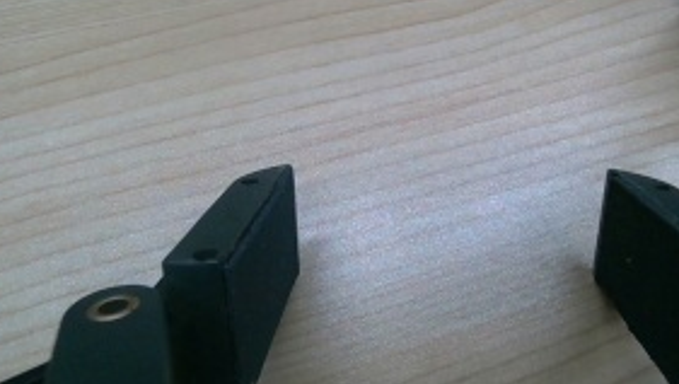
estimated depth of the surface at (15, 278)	116 millimeters
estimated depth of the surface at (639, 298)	77 millimeters
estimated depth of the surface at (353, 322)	105 millimeters
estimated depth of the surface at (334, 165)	123 millimeters
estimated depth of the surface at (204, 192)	122 millimeters
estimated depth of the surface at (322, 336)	105 millimeters
